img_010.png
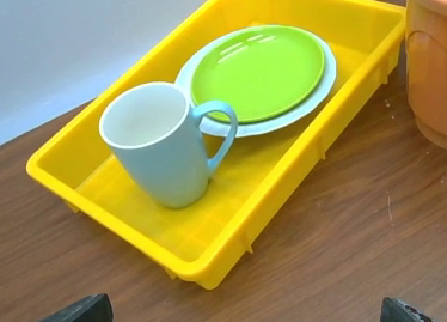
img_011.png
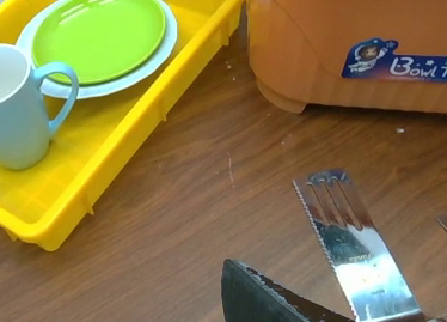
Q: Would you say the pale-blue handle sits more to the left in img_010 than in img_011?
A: no
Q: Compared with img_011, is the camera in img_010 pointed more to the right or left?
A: left
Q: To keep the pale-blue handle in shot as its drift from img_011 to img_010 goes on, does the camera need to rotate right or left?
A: right
